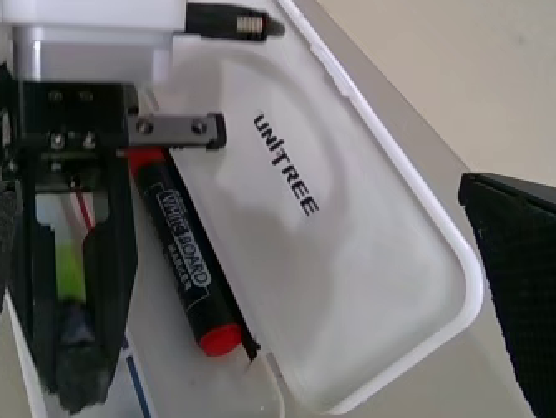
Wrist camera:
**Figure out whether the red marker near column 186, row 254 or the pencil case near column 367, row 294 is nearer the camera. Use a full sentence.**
Of the two, the pencil case near column 367, row 294 and the red marker near column 186, row 254, the one nearest the camera is the pencil case.

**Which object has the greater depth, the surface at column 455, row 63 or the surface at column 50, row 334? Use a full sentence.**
Between the surface at column 455, row 63 and the surface at column 50, row 334, the greater distance from the camera belongs to the surface at column 455, row 63.

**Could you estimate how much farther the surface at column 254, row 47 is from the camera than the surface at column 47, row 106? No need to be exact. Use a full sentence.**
The distance from the camera to the surface at column 254, row 47 exceeds that to the surface at column 47, row 106 by 0.09 metres.

